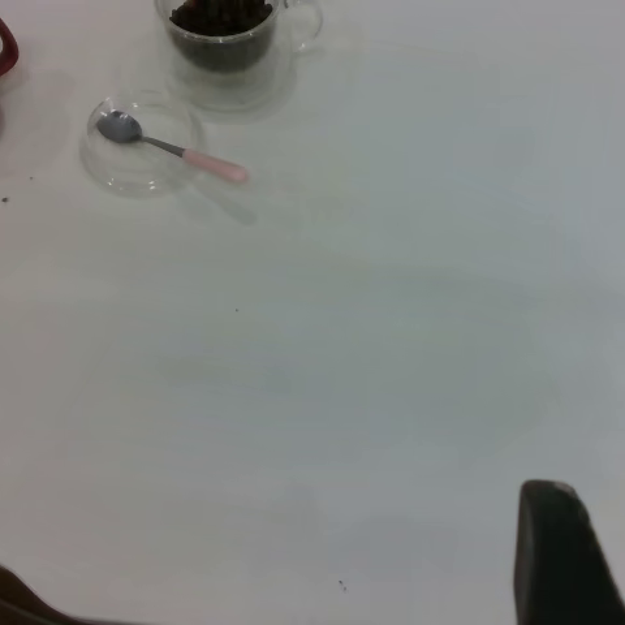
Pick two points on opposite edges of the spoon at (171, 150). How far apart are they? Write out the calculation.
True size ≈ 11.1 cm
Edges: (100, 118), (237, 181)
Apparent size = sqrt((237 - 100)^2 + (181 - 118)^2) = 151 px
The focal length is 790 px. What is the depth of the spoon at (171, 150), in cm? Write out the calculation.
Distance = focal length * true size / apparent size = 790 * 11.1 / 151 = 58.1 cm
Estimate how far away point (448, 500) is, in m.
0.467
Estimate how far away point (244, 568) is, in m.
0.442
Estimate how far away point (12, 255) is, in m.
0.528
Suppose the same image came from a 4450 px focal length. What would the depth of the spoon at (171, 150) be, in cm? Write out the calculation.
Distance = focal length * true size / apparent size = 4450 * 11.1 / 151 = 327.1 cm
